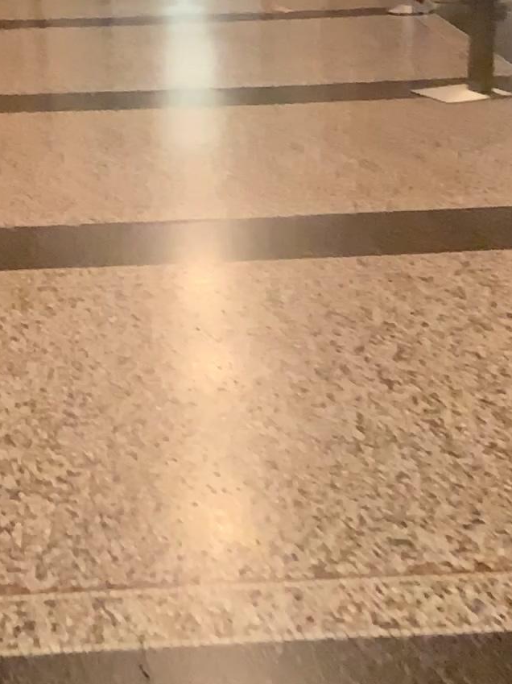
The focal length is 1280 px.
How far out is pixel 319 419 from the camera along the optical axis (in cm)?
299

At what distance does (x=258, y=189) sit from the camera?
4.88 metres

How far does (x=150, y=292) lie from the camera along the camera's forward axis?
3.87 m

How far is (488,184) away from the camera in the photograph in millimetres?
4898

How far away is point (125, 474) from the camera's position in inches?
109

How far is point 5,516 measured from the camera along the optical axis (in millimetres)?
2598

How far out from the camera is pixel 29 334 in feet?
11.7

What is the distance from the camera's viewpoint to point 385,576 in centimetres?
235

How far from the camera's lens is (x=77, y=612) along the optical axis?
2.26m
